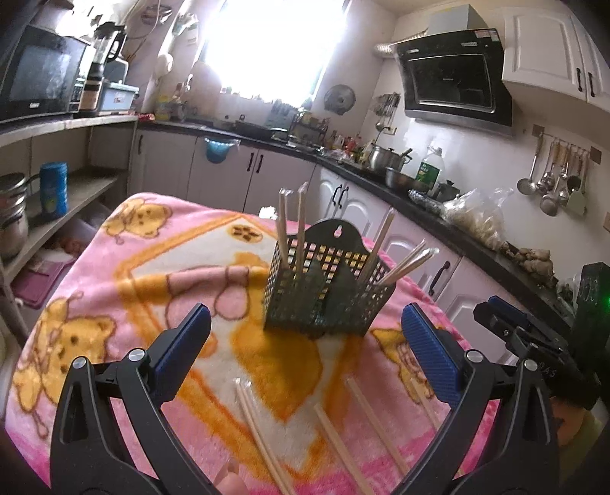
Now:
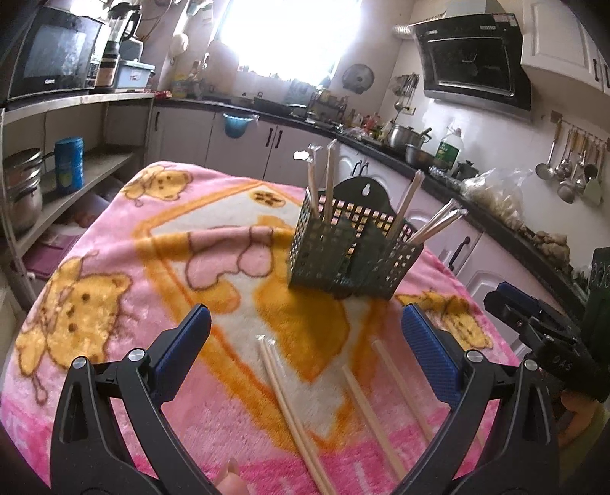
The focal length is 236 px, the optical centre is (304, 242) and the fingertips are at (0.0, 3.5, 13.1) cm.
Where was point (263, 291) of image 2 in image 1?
[239, 335]
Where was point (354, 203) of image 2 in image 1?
[326, 245]
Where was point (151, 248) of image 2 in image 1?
[132, 291]
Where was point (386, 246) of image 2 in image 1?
[357, 289]
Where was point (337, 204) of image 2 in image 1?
[309, 247]
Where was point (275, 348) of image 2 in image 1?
[251, 390]
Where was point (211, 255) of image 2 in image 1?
[189, 298]
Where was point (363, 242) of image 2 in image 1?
[334, 287]
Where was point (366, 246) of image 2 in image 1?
[337, 290]
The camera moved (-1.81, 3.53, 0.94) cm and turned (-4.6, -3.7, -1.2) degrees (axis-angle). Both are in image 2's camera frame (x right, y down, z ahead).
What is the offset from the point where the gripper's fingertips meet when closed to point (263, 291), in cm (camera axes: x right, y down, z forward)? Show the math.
Same point in image 1: (239, 335)
Lens distortion: too large to triangulate
Depth by eye ≈ 29.7 cm
Right of the camera ≈ -5.3 cm
Down from the camera ≈ 6.3 cm
Offset = (right, down, depth) − fingertips = (-5.3, 6.3, 29.7) − (0.0, 3.5, 13.1) = (-5.3, 2.8, 16.6) cm
Between the fingers? no
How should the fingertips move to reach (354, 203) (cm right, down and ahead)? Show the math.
Same point in image 1: (326, 245)
Lens distortion: small
With the camera's turn undone = (326, 245) rotated by (4.6, 3.7, 1.2) degrees = (342, 227)
Disparity in y = 227 − 203 = 24 px
Pixels from centre = 227 − 242 = -15 px
Depth = (focal length × move down − pixels from centre × move ahead) ÷ disparity = (236 × 3.53 − (-15) × 0.94) ÷ 24 = (833.08 − (-14.1)) ÷ 24 = 847.18 ÷ 24 = 35.3 cm
Right of the camera ≈ 7.6 cm
Down from the camera ≈ -6.0 cm
Offset = (right, down, depth) − fingertips = (7.6, -6.0, 35.3) − (0.0, 3.5, 13.1) = (7.6, -9.5, 22.2) cm
Between the fingers? no
